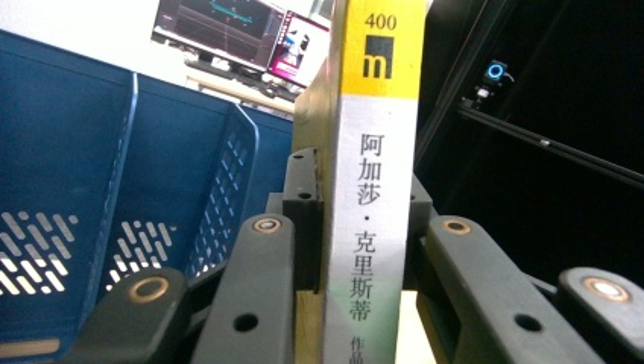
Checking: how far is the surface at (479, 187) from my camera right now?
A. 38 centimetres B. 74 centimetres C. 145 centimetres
C.
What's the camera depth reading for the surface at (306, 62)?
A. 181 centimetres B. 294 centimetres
A.
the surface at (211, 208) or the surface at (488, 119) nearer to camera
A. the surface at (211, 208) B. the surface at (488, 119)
A.
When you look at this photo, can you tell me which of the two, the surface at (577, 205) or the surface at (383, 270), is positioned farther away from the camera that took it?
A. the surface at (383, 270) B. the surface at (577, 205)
B.
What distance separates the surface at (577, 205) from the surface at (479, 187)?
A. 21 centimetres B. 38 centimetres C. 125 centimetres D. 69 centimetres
B.
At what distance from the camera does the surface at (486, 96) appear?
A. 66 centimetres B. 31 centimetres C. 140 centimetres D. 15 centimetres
C.
